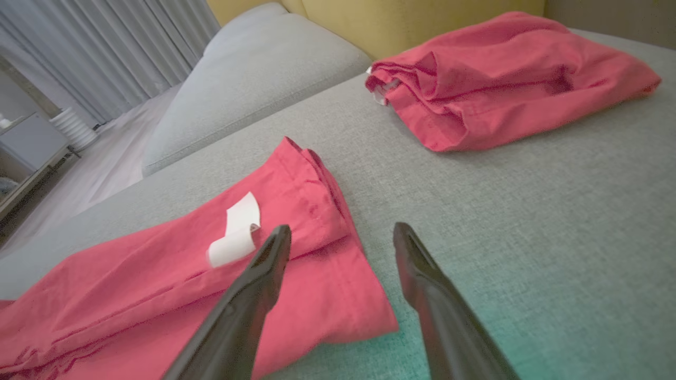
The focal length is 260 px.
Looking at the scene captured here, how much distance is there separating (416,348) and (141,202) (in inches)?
12.14

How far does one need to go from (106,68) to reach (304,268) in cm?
403.1

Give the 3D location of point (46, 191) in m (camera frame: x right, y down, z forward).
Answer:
(-2.380, -0.159, 2.003)

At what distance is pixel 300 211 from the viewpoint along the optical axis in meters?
0.155

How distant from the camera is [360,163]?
0.195 m

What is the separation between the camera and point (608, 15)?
14.93 inches

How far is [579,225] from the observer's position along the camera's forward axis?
0.397ft

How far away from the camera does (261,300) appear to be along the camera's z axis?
7.8cm

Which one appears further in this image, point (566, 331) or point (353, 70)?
point (353, 70)

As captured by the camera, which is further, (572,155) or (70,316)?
(70,316)

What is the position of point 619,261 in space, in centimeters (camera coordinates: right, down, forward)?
(12.2, 2.2, 10.7)

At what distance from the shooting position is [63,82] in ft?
8.972

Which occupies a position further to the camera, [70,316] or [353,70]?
[353,70]

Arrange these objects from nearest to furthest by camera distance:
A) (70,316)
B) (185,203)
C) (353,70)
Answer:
1. (70,316)
2. (185,203)
3. (353,70)

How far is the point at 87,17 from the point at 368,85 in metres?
3.900

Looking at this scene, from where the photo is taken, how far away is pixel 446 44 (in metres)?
0.204

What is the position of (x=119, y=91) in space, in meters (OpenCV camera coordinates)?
(-2.570, -1.400, 2.948)

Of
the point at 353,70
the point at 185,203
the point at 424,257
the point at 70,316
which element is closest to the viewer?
the point at 424,257

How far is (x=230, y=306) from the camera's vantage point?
0.071 meters

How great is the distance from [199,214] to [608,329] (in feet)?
0.756

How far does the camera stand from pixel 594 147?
144 millimetres

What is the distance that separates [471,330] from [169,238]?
19.1 centimetres
